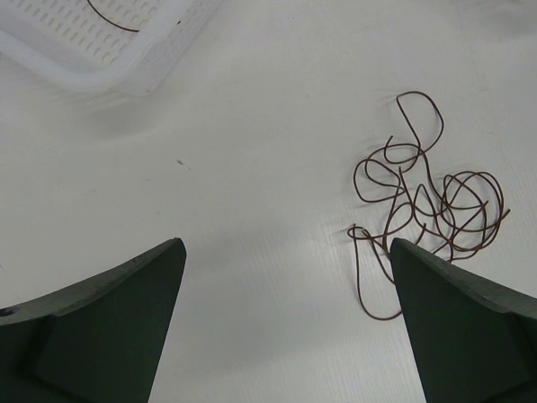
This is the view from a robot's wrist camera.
How far ahead of the fingertips, in the direction they point, is the white perforated plastic basket at <52, 33>?

Estimated 273 mm.

What is the lateral distance, with direction, from the gripper tips to the white perforated plastic basket at <52, 33>?

I'd say 219 mm to the left.

